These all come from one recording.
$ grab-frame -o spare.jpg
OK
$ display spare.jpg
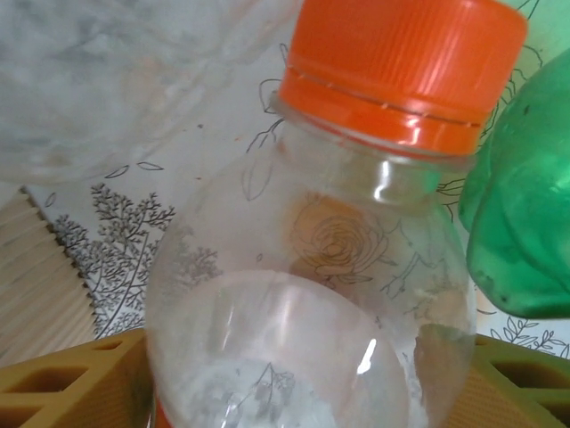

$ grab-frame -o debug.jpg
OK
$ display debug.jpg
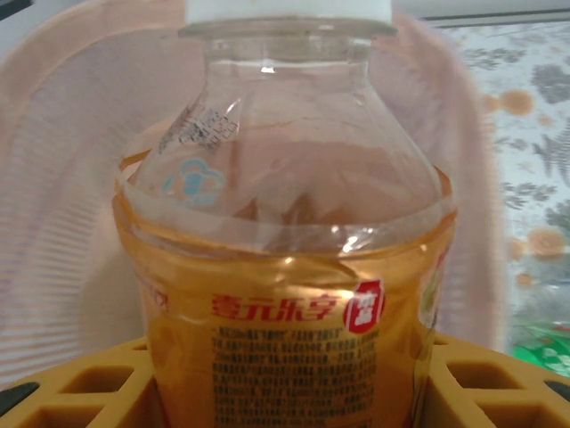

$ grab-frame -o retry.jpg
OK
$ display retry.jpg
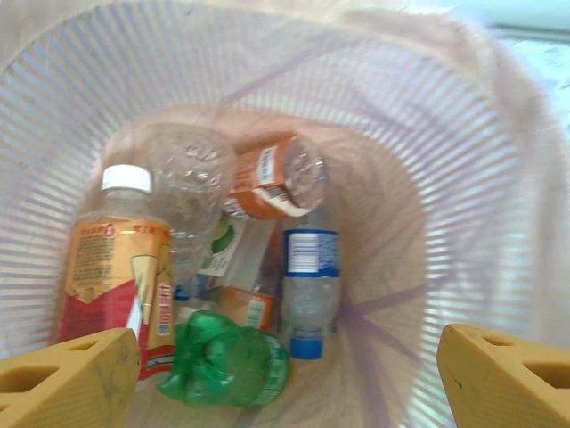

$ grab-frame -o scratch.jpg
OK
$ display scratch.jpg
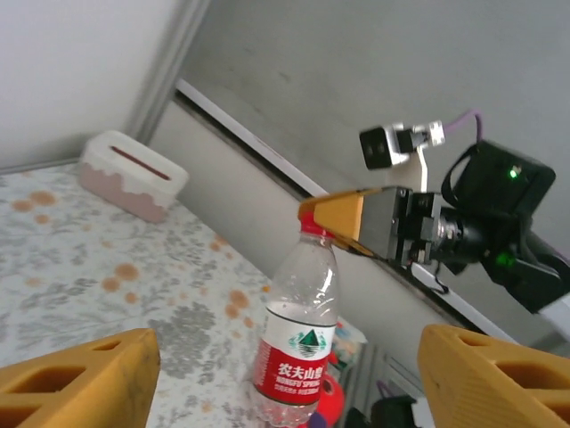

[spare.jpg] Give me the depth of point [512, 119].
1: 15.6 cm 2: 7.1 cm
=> 2
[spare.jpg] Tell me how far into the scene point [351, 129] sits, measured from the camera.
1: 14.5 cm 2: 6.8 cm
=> 2
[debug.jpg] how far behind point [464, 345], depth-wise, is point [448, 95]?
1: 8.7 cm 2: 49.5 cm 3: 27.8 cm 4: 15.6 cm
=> 1
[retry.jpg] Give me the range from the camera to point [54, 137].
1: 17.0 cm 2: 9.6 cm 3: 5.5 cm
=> 1
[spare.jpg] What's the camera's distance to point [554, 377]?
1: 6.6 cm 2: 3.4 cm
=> 1
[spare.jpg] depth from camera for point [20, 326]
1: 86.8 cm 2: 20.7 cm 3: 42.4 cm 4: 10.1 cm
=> 4
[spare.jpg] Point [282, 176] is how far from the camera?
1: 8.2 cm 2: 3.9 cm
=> 1
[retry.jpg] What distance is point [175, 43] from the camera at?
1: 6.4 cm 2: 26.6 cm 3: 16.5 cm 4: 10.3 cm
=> 3
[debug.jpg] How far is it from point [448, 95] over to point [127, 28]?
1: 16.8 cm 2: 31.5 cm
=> 1
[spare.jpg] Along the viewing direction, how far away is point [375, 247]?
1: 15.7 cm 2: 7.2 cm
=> 2
